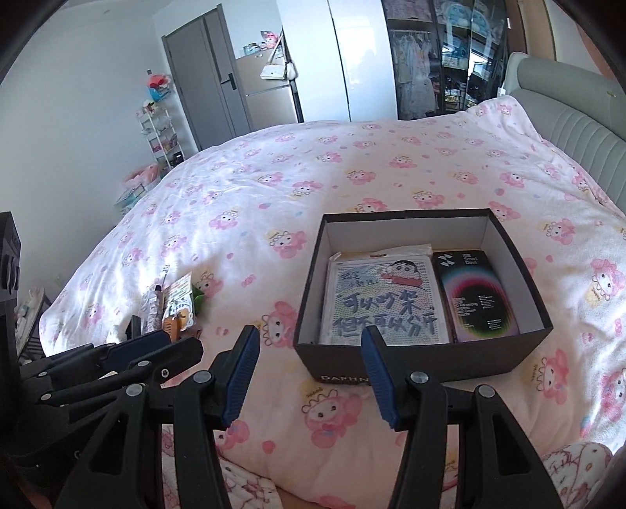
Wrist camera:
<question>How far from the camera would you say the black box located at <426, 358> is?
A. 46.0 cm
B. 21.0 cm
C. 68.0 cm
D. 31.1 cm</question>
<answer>B.</answer>
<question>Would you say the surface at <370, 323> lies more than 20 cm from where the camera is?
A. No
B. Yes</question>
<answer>B.</answer>
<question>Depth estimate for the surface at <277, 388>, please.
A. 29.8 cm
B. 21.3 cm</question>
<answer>A.</answer>
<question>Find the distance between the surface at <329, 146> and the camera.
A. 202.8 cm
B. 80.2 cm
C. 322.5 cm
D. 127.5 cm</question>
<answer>B.</answer>
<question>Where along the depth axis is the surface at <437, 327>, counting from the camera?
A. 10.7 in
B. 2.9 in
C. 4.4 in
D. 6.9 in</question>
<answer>A.</answer>
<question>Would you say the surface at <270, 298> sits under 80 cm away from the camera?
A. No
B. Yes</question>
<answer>B.</answer>
